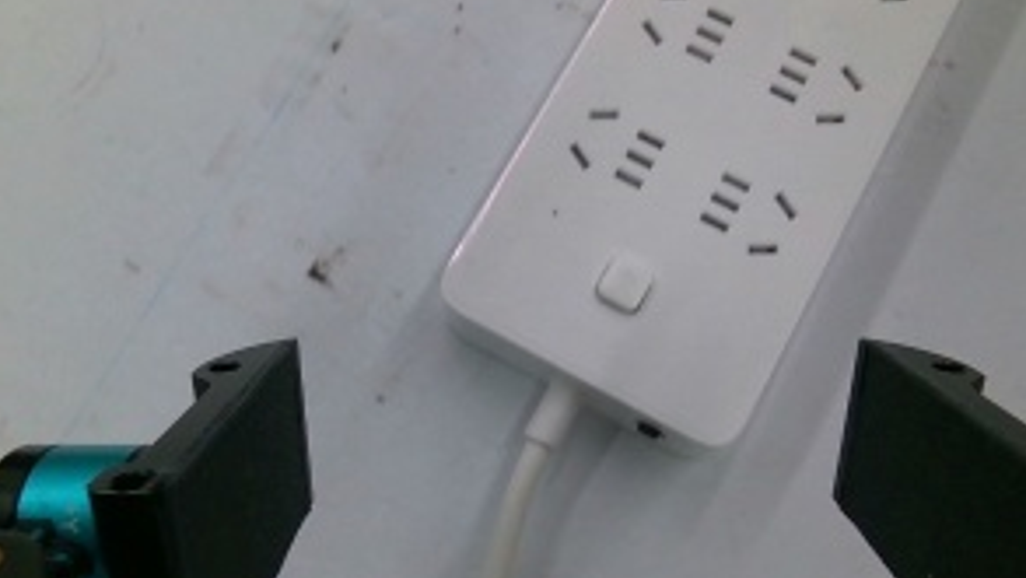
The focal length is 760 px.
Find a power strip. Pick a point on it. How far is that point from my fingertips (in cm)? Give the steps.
Where the fingertips would meet: at (572, 428), depth ~ 11.4 cm
Power strip: at (639, 264), depth ~ 19.7 cm
Forward = object depth - fingertip depth = 19.7 - 11.4 = 8.3 cm
Right of the fingertips ~ 2.4 cm
Down from the fingertips ~ -3.7 cm
Straight-line distance = sqrt(forward**2 + right**2 + down**2) = sqrt(8.3**2 + 2.4**2 + (-3.7)**2) = 9.4 cm
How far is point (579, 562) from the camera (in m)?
0.213
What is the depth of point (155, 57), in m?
0.244
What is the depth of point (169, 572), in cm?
7.2
